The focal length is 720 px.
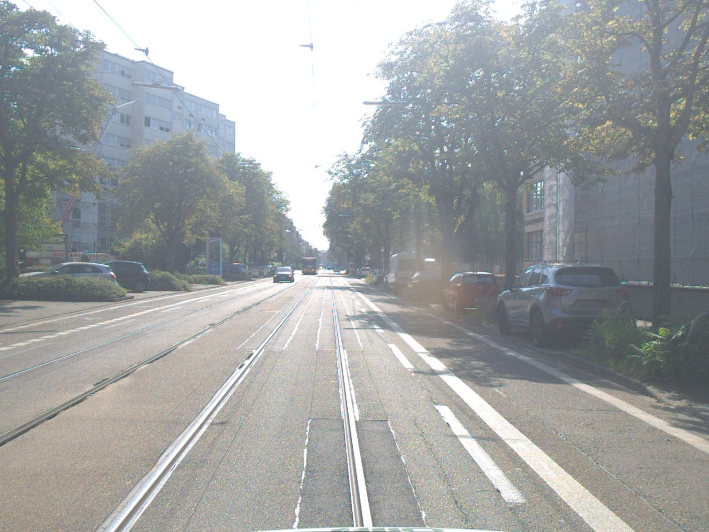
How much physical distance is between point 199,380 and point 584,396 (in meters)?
4.89

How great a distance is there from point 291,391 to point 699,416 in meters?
4.66

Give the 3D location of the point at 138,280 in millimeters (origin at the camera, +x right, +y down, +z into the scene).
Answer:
(-11335, 721, 37504)

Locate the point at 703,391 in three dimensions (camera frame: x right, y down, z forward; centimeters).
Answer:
(449, 153, 925)

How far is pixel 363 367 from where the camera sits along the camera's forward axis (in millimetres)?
10821

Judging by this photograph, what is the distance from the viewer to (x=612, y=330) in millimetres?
11636

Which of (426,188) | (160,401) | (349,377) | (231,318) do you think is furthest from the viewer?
(426,188)

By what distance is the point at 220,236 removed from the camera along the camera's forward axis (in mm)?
68922

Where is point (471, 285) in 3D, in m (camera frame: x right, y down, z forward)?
(4.07, 0.65, 24.96)

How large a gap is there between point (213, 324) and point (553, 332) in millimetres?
8380

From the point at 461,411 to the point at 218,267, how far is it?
2465 inches

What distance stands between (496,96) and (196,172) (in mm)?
36030

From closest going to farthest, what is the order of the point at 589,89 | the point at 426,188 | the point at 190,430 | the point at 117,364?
the point at 190,430
the point at 117,364
the point at 589,89
the point at 426,188

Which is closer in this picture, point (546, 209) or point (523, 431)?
point (523, 431)

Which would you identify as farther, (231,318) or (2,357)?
(231,318)

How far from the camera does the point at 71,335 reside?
48.7 feet

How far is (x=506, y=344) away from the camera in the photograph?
15015 millimetres

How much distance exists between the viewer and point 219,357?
11.6m

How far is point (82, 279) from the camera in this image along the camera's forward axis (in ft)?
92.5

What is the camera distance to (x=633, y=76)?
10871mm

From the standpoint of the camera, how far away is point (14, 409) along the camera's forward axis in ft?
24.1

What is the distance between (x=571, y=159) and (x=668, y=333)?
1035 centimetres

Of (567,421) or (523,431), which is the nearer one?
(523,431)
